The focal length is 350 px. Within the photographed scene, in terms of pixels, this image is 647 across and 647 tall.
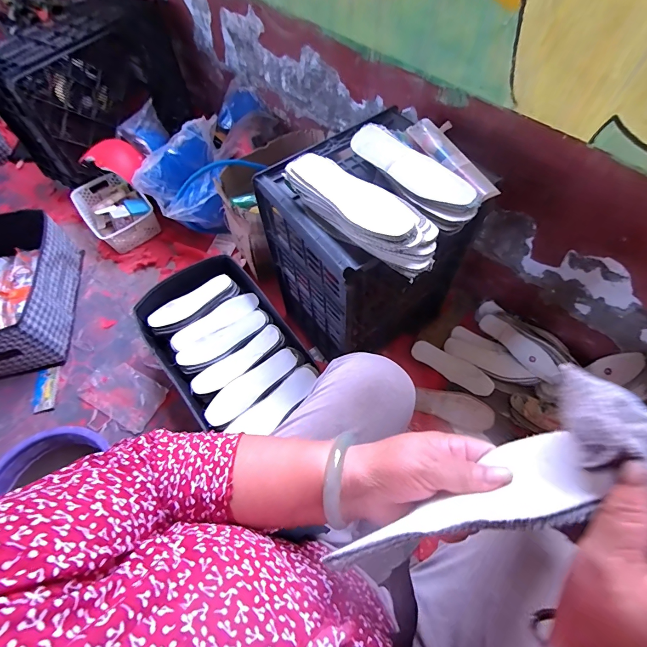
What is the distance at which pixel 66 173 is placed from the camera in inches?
50.39

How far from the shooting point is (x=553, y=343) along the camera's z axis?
86.5 cm

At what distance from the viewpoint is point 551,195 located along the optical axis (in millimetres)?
676

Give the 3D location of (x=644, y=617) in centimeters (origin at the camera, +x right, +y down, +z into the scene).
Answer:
(14.7, 13.5, 16.3)

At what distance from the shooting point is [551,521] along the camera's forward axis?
20.4 centimetres

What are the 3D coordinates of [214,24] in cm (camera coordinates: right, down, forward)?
(-34.4, -94.3, 111.9)

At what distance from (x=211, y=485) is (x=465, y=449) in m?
0.209

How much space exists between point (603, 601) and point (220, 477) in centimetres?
25.7

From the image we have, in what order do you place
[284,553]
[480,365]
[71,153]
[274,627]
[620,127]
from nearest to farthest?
[274,627], [284,553], [620,127], [480,365], [71,153]

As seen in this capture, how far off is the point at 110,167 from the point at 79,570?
1263mm

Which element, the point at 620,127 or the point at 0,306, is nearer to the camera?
the point at 620,127

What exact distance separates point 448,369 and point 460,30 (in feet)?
2.256

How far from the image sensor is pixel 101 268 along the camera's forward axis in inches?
46.98

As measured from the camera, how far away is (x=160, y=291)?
0.881m

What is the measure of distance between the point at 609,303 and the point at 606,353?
0.141 meters

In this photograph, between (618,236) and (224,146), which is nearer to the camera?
(618,236)

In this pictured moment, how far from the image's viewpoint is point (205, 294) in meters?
0.955

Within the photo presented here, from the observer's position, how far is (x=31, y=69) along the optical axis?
3.418ft

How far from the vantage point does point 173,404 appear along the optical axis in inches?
36.43

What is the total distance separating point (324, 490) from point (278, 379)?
49.5 centimetres

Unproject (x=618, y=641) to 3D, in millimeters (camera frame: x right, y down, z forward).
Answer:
(143, 154, 172)

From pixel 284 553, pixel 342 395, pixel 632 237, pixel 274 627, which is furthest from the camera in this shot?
pixel 632 237

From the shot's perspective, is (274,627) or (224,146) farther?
(224,146)
